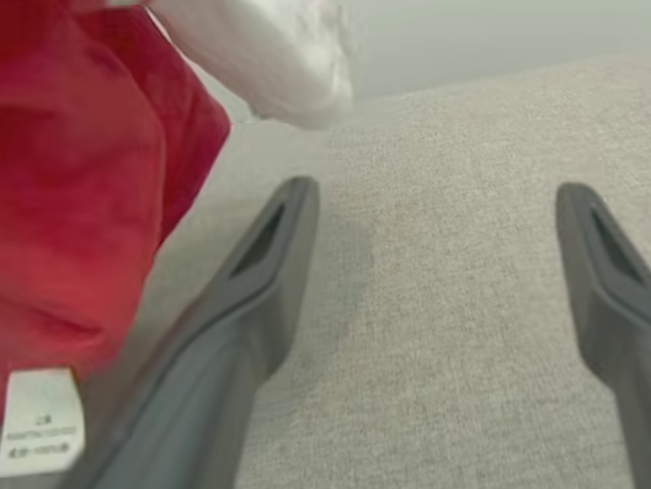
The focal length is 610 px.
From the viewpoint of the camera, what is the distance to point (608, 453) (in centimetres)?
19.6

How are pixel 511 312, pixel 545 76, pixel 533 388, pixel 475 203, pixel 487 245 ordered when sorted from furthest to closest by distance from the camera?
pixel 545 76, pixel 475 203, pixel 487 245, pixel 511 312, pixel 533 388

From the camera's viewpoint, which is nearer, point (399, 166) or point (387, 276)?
point (387, 276)

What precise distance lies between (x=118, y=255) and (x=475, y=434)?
0.13 m

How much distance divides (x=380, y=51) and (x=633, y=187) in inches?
19.09

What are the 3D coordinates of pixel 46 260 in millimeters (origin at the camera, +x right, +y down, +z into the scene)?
(-77, 3, 188)

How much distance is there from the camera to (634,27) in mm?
662

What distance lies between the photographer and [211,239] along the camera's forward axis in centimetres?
33.8

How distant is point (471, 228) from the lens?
29.6 centimetres

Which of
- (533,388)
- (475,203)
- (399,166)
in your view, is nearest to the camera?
(533,388)

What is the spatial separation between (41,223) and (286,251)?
11.7 cm

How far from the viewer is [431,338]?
25.0 cm

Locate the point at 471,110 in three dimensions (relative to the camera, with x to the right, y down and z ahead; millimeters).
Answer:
(102, -94, 408)

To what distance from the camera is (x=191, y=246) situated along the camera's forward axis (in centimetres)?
33.7

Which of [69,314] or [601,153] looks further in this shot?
[601,153]

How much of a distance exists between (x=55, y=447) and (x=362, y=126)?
282 millimetres

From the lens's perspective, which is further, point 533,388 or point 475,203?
point 475,203

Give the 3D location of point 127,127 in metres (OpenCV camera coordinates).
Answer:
(-0.056, -0.034, 0.184)

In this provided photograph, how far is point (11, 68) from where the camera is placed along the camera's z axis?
0.15 m

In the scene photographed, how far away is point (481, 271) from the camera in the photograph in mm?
271

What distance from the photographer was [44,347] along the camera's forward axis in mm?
203

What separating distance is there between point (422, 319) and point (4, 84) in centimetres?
17.1

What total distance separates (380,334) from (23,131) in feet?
0.49
